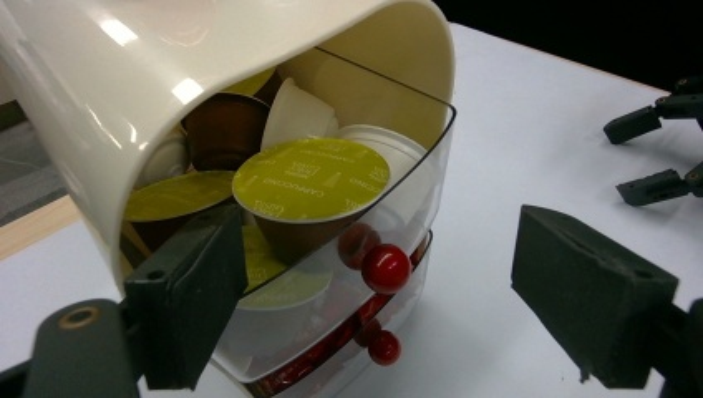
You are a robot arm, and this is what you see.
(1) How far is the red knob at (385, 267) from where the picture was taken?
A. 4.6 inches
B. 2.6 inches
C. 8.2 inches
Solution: A
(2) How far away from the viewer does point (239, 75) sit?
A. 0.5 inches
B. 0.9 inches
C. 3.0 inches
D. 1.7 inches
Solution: C
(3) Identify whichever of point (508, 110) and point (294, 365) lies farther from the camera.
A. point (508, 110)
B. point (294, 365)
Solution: A
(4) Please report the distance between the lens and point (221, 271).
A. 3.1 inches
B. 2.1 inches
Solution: A
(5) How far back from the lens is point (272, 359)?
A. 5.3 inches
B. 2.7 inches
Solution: A
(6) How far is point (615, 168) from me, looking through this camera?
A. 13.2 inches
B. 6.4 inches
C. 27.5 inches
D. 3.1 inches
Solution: A
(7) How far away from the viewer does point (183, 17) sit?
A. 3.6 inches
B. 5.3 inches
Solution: A
